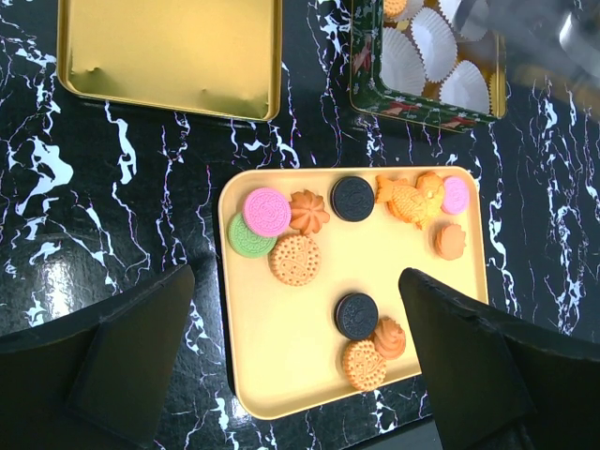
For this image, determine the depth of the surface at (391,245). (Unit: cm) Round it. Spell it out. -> thirty-nine centimetres
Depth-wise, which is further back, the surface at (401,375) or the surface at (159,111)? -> the surface at (401,375)
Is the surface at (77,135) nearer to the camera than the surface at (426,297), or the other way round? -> the surface at (426,297)
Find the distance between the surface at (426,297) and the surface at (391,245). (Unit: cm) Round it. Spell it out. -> twenty-seven centimetres
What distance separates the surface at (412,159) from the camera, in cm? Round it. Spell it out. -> forty-one centimetres
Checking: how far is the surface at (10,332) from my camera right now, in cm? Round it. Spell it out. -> twenty-six centimetres
